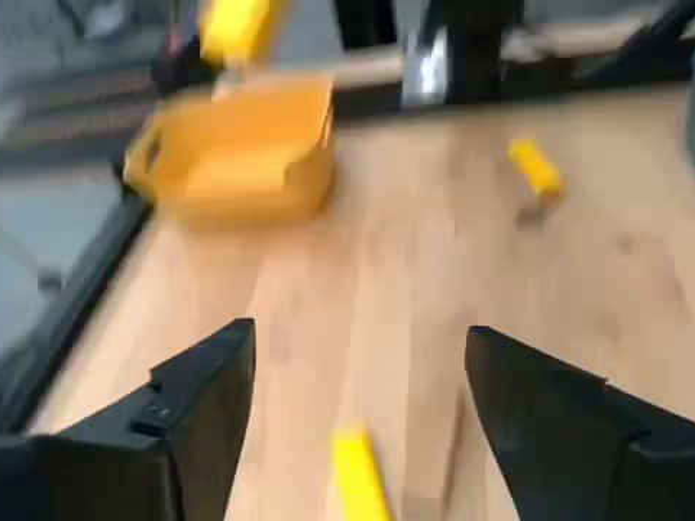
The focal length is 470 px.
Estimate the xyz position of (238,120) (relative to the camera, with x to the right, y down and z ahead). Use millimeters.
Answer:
(-126, -160, 534)

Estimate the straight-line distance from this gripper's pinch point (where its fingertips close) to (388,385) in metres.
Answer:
0.23

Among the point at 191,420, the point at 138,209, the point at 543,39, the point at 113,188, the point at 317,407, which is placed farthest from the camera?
the point at 113,188

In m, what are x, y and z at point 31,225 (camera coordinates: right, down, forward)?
(-1.511, -0.170, 2.171)

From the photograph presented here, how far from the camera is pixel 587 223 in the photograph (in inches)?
15.44

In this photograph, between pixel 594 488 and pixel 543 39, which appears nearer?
pixel 594 488

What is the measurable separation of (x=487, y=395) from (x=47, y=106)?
155.68 inches

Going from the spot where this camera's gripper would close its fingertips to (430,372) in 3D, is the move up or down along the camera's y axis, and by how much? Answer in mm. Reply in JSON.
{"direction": "down", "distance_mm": 58}

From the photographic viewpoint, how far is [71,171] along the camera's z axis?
245.9 centimetres

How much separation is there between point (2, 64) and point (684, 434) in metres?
5.46

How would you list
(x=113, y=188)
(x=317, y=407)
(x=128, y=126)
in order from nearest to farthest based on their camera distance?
(x=317, y=407), (x=113, y=188), (x=128, y=126)

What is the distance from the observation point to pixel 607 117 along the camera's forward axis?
47.9 centimetres

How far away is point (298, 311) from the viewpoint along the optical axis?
0.39 m

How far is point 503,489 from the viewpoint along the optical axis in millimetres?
270

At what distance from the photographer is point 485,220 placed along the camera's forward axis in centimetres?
41.9

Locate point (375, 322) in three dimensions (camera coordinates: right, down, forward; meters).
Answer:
(0.022, 0.048, 0.369)

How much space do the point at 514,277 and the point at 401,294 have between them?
0.09m

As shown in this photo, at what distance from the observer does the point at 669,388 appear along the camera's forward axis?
290 mm

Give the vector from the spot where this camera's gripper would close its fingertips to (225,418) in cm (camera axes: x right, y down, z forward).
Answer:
(-2.7, 0.7, -3.1)

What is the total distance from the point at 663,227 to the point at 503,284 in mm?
135

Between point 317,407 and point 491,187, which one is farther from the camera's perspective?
point 491,187

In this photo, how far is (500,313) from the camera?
352 mm

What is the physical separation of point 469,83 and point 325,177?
0.20 m

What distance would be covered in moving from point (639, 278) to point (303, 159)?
28.1cm

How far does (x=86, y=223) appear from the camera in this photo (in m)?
2.08

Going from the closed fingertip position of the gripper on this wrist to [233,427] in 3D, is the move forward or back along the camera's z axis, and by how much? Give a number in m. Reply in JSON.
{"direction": "back", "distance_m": 0.024}

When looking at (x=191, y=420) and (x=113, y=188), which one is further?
(x=113, y=188)
